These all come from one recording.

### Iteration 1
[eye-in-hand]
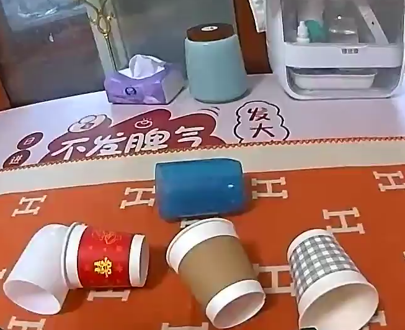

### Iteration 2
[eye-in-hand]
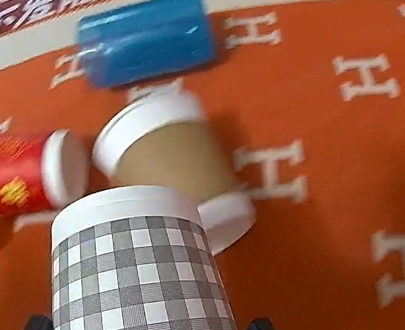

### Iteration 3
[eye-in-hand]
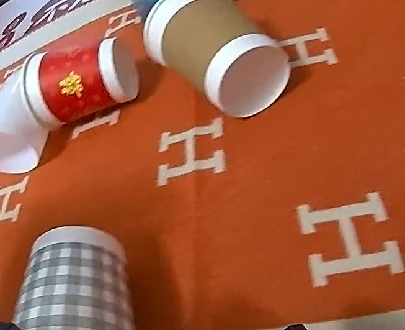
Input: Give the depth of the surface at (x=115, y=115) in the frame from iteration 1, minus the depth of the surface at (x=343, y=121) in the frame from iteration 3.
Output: 52.2 centimeters
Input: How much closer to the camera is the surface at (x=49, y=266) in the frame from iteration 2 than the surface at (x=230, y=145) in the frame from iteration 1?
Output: 33.9 centimeters
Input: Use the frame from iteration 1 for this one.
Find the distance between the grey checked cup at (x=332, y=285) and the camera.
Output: ~27.8 centimeters
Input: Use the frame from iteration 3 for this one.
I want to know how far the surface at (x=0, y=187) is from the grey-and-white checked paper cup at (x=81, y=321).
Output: ~22.7 centimeters
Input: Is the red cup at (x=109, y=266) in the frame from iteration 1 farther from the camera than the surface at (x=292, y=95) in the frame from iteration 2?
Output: Yes
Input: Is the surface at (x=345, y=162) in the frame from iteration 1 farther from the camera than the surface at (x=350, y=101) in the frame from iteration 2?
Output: Yes
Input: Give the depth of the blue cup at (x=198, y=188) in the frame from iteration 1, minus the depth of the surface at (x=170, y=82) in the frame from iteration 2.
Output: 12.5 centimeters
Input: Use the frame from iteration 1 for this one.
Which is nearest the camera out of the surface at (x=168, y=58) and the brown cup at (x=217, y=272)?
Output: The brown cup at (x=217, y=272)
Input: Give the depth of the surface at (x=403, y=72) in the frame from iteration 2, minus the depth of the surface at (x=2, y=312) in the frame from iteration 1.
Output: -8.5 centimeters
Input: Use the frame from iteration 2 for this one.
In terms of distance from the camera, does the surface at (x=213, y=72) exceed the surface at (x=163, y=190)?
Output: Yes
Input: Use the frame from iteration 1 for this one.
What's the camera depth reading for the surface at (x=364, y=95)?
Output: ~68.4 centimeters
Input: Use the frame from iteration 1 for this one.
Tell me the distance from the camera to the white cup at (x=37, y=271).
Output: ~34.0 centimeters
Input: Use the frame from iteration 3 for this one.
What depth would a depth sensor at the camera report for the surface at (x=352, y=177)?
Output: ~19.6 centimeters
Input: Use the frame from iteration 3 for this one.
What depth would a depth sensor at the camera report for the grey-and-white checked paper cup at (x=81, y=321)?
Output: ~14.0 centimeters
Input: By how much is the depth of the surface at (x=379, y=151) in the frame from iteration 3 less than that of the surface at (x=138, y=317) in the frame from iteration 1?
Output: 14.9 centimeters
